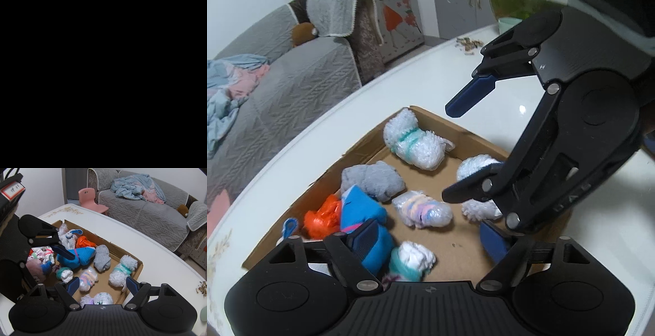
[INFO] distance camera to the pink chair at 90,200: 102.2 cm
[INFO] the spot at pixel 154,312 camera depth: 4.6 cm
[INFO] the shallow cardboard box at 116,248 / the pink chair at 90,200 distance: 104.0 cm
[INFO] the shallow cardboard box at 116,248 depth: 23.8 cm
[INFO] the spot at pixel 117,178 z-depth: 108.6 cm
[INFO] d_depth(the spot at pixel 77,186, the spot at pixel 161,207): 78.3 cm
[INFO] deeper object, the spot at pixel 165,266 vs the spot at pixel 46,227: the spot at pixel 165,266
